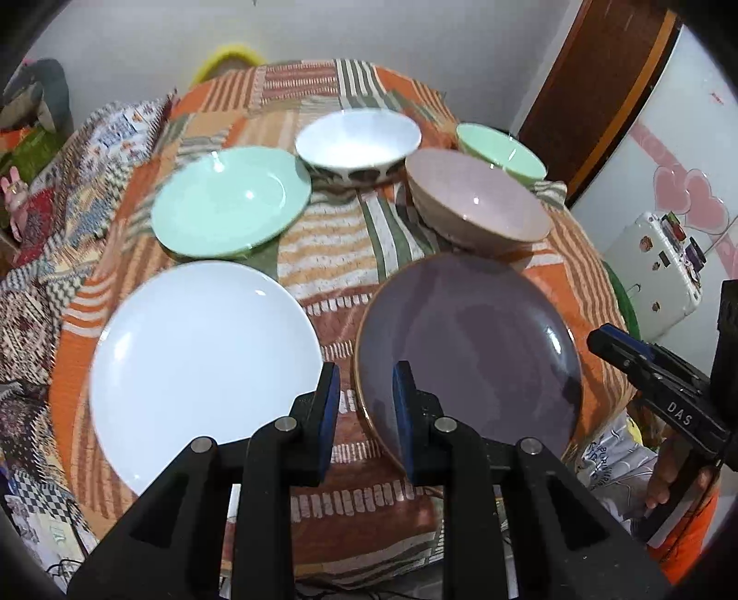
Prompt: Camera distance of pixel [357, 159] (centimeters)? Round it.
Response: 33 cm

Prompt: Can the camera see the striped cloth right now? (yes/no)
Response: yes

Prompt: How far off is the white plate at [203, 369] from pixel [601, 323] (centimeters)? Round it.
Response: 42 cm

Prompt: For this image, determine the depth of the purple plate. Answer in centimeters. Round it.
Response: 20 cm

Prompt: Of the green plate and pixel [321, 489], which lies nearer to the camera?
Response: pixel [321, 489]

